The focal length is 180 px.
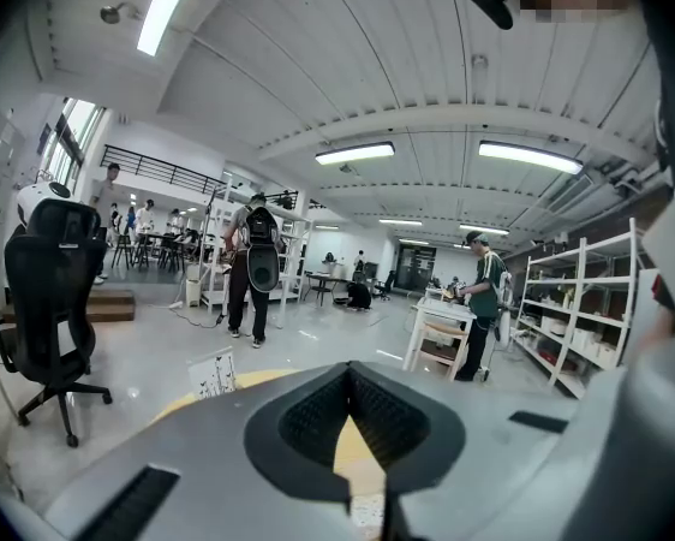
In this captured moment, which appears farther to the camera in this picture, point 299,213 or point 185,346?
point 299,213

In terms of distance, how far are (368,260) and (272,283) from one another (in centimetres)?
323.1

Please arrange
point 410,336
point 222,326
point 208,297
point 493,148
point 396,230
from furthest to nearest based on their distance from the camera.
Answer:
1. point 396,230
2. point 410,336
3. point 208,297
4. point 222,326
5. point 493,148

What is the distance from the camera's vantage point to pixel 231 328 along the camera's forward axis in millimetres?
1909

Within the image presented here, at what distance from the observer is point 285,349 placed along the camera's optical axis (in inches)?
75.35

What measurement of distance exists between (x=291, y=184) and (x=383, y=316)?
3.628 metres

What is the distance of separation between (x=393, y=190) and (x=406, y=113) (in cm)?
211.9

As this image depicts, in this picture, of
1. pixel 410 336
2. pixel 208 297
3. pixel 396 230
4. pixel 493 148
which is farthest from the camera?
pixel 396 230

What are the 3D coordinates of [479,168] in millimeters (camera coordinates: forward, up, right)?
(2171, 1606, 2205)

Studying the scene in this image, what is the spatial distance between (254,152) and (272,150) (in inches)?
20.28

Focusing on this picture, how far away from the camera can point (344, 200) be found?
15.242 ft

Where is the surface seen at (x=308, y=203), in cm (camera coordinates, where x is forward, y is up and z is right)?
(431.0, 164.8, -72.9)

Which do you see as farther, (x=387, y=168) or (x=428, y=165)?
(x=387, y=168)

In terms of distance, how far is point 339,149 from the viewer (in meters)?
2.223

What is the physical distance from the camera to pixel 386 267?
4695 mm

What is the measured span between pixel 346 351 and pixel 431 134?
300.5cm

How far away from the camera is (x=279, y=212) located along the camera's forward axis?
337.3 cm

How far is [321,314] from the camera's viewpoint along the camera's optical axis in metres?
3.380

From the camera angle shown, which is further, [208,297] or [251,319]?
[208,297]

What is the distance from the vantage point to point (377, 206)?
460.5 cm

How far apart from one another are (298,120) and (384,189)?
2251 millimetres

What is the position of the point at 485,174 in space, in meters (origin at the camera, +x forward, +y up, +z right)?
(2.240, 1.571, 2.388)

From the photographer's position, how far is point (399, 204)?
14.387ft
